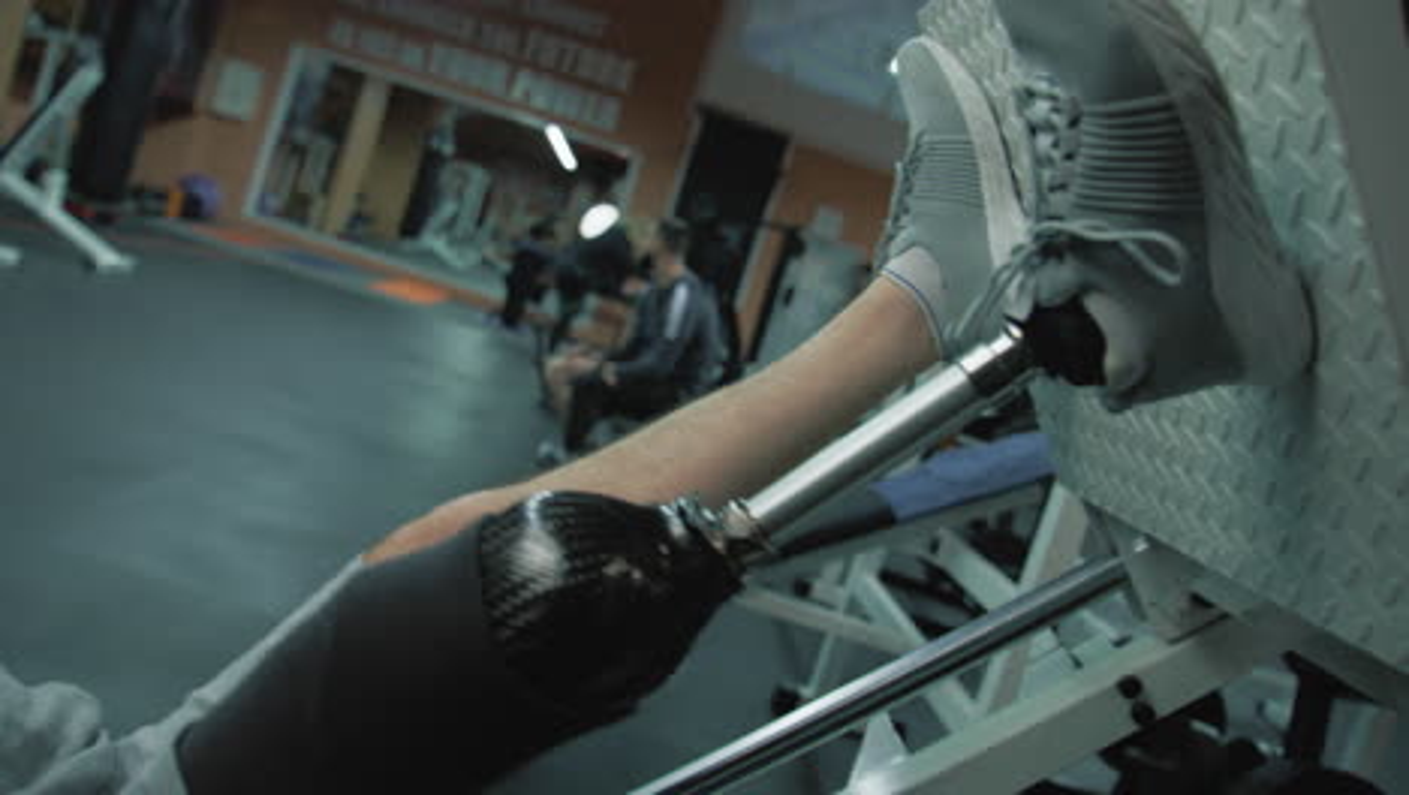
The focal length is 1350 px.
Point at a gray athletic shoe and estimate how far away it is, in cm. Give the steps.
Position in the image: (949, 191)
Edges: (937, 43), (952, 353)
Apparent size = √((952 - 937)² + (353 - 43)²) = 310 px
Actual size ≈ 22.9 cm
Depth = focal length · actual size / apparent size = 1350 · 22.9 / 310 = 99.7 cm
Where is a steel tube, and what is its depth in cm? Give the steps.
Position in the image: (898, 429)
Edges: (751, 519), (1025, 350)
Apparent size = √((1025 - 751)² + (519 - 350)²) = 322 px
Actual size ≈ 21.0 cm
Depth = focal length · actual size / apparent size = 1350 · 21.0 / 322 = 88.0 cm
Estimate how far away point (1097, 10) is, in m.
0.843
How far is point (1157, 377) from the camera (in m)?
0.880
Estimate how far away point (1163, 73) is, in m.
0.851
